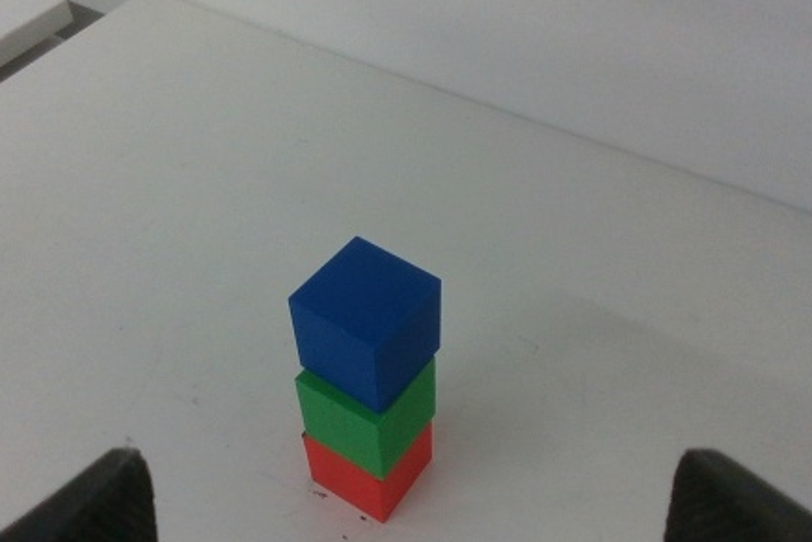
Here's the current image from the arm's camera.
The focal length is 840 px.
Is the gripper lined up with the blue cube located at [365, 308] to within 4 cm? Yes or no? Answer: no
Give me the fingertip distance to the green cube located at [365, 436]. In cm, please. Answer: I'd put it at 29 cm.
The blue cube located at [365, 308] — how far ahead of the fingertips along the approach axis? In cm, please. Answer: Something like 24 cm.
